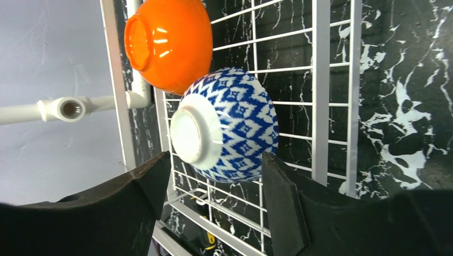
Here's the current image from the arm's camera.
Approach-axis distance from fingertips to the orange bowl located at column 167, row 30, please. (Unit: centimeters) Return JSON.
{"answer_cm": 13.1}
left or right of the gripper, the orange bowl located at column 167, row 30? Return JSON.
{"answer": "left"}
